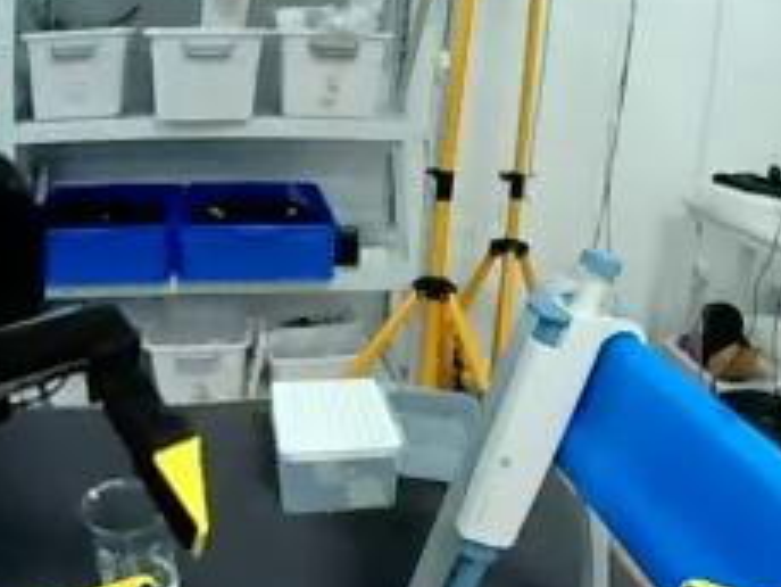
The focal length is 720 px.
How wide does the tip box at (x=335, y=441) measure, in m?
About 0.109 metres.
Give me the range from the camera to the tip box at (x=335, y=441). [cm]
Approximately 60.1 centimetres.
